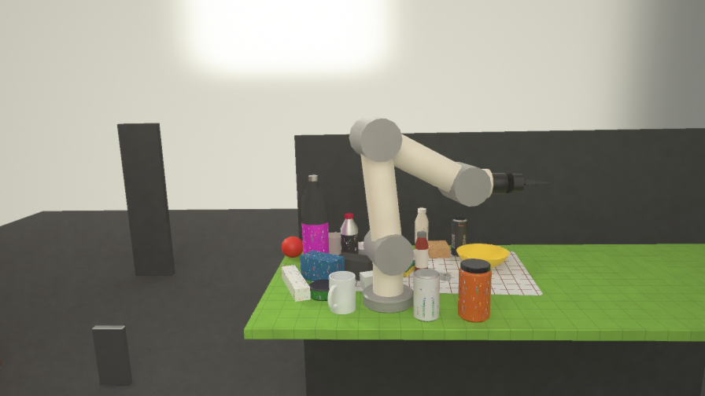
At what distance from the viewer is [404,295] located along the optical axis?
1.31 meters

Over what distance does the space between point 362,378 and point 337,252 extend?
0.86 metres

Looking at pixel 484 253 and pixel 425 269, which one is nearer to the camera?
pixel 425 269

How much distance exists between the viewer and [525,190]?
2.05 meters

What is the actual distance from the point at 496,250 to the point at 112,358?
1.98 metres

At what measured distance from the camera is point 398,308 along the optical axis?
1282 mm

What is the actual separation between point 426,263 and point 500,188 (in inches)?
14.49

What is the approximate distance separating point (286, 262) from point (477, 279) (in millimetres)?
740

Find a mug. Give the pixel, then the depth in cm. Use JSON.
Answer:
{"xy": [341, 292], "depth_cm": 127.2}

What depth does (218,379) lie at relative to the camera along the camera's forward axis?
8.232 feet

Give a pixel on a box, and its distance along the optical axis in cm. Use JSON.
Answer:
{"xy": [320, 265], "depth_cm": 148.4}

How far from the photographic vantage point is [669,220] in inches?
80.57

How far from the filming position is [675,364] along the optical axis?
2.18 m

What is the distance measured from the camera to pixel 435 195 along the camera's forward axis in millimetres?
2072

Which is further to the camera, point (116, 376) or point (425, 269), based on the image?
point (116, 376)

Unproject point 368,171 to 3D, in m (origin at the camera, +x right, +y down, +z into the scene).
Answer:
(0.041, -0.067, 1.235)

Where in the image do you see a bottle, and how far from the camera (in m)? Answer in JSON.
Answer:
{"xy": [349, 236], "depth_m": 1.655}

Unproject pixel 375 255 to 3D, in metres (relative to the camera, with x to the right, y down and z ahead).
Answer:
(0.060, 0.149, 1.249)

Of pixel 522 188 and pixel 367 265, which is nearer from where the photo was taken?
pixel 522 188

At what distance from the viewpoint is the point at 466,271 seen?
120.2 cm
